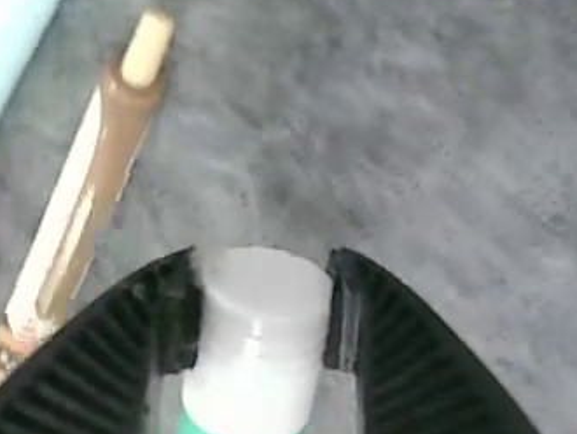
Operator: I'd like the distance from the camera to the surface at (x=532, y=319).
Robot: Roughly 15.5 cm.
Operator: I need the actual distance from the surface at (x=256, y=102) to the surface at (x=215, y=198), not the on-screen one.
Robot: Roughly 2.1 cm.
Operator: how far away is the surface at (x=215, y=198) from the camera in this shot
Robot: Roughly 14.9 cm.
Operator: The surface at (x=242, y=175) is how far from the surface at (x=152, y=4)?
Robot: Roughly 3.5 cm.
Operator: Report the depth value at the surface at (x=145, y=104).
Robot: Roughly 13.6 cm.
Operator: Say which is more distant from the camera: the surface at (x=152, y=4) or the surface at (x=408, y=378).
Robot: The surface at (x=152, y=4).
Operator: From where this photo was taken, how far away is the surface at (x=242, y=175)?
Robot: Roughly 14.7 cm.
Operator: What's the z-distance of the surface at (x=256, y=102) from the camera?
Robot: Roughly 14.1 cm.
